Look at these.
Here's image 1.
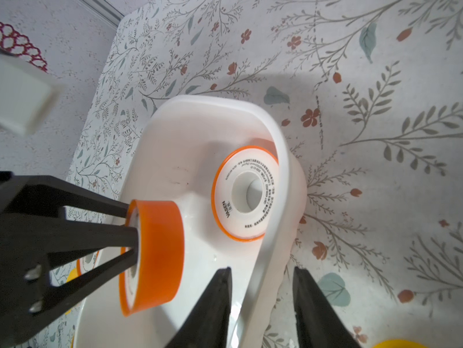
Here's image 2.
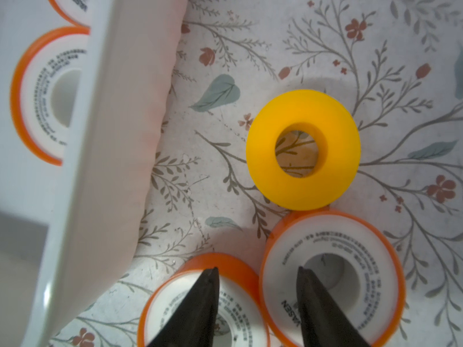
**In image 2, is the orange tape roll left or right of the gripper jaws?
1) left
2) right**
2)

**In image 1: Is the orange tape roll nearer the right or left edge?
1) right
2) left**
2)

